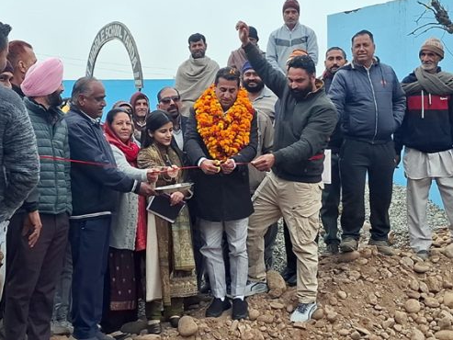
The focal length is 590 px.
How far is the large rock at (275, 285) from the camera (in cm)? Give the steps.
Opposite edges: (274, 270), (274, 297)
Actual size ≈ 23.8 cm
Size in the image = 297 - 270 = 27 px
Distance from the camera = focal length × actual size / size in the image = 590 × 23.8 / 27 = 520.1 cm
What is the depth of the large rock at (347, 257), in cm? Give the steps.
Opposite edges: (338, 258), (360, 255)
Actual size ≈ 21.5 cm
Size in the image = √((360 - 338)² + (258 - 255)²) = 22 px
Distance from the camera = focal length × actual size / size in the image = 590 × 21.5 / 22 = 576.6 cm
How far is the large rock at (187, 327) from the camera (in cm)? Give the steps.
Opposite edges: (187, 315), (187, 337)
Actual size ≈ 16.6 cm
Size in the image = 337 - 315 = 22 px
Distance from the camera = focal length × actual size / size in the image = 590 × 16.6 / 22 = 445.2 cm
